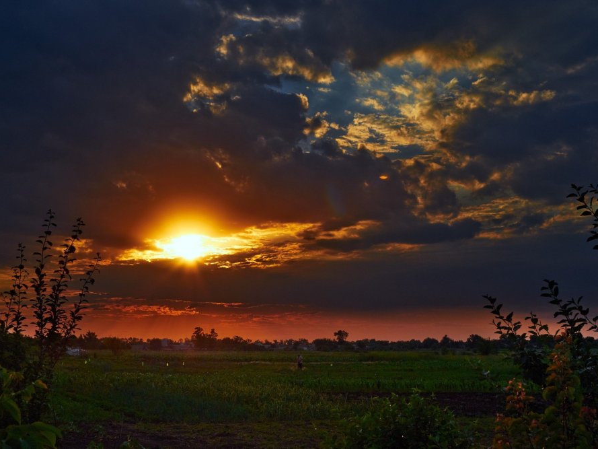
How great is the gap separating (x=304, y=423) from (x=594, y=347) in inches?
591

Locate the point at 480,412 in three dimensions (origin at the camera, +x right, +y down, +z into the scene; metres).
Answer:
(8.72, 9.05, 24.23)

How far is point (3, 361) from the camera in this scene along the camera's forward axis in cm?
1187

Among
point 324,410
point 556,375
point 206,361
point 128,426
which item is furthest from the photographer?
point 206,361

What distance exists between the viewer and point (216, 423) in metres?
18.8

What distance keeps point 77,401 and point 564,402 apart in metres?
20.7

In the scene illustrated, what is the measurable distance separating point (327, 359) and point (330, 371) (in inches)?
1083

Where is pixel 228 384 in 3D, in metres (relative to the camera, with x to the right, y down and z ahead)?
(-3.98, 8.98, 28.19)

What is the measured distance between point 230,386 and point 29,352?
563 inches

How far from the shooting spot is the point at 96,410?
1944cm

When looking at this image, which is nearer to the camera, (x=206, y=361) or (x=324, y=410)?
(x=324, y=410)

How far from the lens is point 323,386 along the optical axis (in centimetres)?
3428

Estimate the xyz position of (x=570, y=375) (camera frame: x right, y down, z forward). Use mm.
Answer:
(2521, 1406, 4696)

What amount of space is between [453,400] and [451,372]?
68.6 ft

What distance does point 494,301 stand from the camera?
563 centimetres

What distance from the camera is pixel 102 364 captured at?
4289 cm

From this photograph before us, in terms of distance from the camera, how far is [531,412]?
5162mm

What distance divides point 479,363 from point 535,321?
0.88 metres

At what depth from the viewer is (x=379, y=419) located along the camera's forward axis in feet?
27.8

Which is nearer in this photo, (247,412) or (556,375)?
(556,375)

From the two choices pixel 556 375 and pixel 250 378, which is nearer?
pixel 556 375

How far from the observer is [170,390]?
83.3 feet

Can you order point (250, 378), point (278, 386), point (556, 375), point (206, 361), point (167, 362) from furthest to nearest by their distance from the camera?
point (206, 361)
point (167, 362)
point (250, 378)
point (278, 386)
point (556, 375)
